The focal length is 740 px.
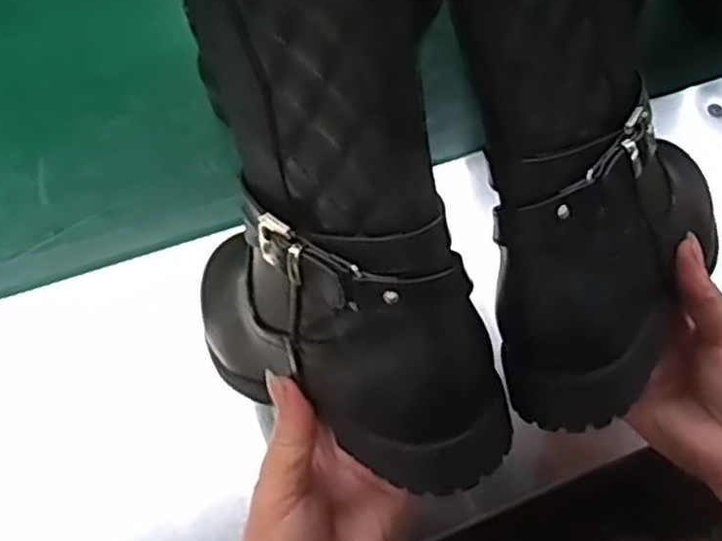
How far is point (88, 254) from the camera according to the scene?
580 millimetres

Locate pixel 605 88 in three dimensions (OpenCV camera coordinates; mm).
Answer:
(104, -77, 292)

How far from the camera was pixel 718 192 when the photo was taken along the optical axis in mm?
543

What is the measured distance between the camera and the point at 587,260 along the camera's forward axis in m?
0.292

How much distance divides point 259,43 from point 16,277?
0.374 metres

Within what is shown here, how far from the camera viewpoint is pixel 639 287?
318mm

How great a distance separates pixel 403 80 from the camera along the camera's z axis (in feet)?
0.798

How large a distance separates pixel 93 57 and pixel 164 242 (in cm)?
17.2

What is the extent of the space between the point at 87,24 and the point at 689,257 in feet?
1.711

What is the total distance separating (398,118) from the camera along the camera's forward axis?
25.2 cm

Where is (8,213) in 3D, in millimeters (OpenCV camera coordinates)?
(-261, -50, 600)

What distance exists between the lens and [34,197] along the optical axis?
1.977ft

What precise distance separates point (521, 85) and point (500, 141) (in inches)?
0.89

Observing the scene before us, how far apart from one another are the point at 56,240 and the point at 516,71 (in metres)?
0.426

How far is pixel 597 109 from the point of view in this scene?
289 mm

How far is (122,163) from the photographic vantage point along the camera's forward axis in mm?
607

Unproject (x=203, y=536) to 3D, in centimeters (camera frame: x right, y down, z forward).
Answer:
(-8.5, 14.6, 46.4)
